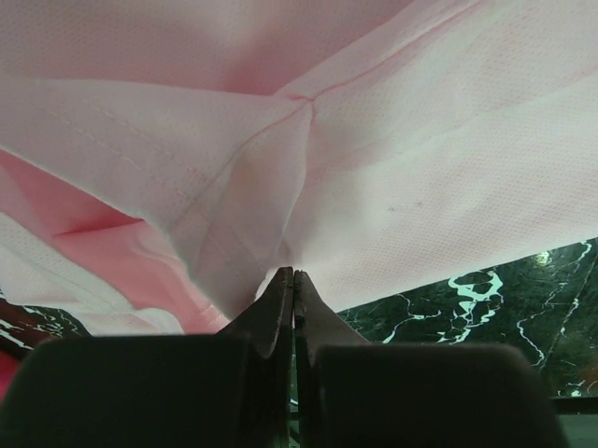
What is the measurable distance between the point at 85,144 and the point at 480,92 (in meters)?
0.100

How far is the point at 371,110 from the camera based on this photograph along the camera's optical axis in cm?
9.1

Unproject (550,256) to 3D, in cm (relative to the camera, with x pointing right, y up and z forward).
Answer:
(11.4, -1.3, 16.4)

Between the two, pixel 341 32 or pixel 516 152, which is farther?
pixel 516 152

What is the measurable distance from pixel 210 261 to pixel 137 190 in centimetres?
2.8

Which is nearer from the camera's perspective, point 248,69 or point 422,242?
point 248,69

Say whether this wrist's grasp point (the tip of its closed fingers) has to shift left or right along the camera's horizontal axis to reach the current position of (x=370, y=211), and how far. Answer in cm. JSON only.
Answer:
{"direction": "right", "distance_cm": 2.8}

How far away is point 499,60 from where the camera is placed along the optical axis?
8.6 centimetres

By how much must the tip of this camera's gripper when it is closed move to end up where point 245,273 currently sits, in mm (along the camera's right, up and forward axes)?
(-15, 5, -35)

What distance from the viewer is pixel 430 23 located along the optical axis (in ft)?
0.259

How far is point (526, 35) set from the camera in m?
0.083

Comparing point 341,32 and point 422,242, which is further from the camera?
point 422,242

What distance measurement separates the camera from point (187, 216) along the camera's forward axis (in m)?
0.094

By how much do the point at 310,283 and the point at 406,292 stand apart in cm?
8.2

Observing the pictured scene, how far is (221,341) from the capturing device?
0.035 meters

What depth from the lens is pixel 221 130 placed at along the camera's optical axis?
90 mm

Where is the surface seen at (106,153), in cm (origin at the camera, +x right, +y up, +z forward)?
(-4.7, 1.8, 8.8)

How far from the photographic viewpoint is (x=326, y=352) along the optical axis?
0.038 meters

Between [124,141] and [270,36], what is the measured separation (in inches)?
1.78

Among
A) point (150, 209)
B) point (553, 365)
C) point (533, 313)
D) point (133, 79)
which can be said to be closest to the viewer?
point (150, 209)

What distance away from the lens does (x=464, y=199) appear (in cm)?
13.1

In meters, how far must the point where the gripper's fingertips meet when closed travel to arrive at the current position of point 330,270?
0.019

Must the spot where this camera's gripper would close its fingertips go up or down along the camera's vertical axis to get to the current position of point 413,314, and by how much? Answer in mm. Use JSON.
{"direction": "down", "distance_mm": 30}

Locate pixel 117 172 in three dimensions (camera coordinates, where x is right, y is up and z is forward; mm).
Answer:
(-44, 13, 88)

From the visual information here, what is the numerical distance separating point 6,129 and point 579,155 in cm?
16.0

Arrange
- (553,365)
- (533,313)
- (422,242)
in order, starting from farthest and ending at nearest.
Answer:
(553,365) → (533,313) → (422,242)
